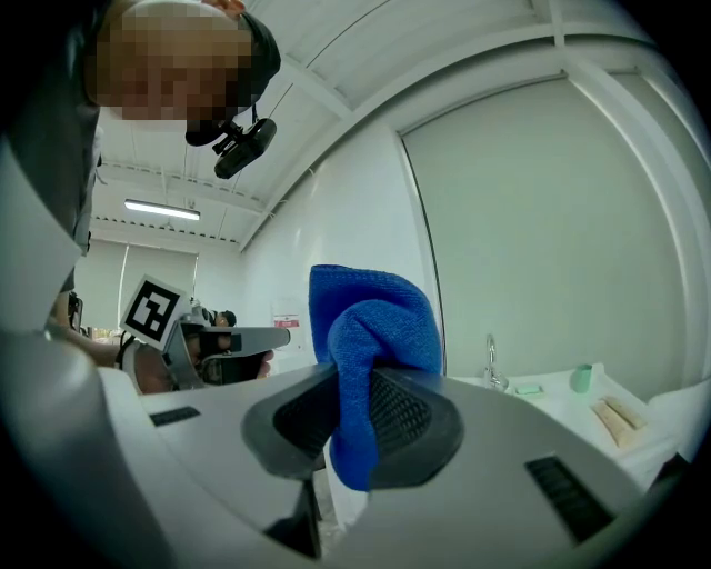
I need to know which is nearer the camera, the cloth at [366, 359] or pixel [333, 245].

The cloth at [366, 359]

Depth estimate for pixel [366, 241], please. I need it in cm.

109 centimetres

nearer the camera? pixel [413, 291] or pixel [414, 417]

Pixel [414, 417]

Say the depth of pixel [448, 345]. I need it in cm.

82 centimetres

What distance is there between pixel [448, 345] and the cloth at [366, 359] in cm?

94 centimetres

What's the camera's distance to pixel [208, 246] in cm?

275 centimetres

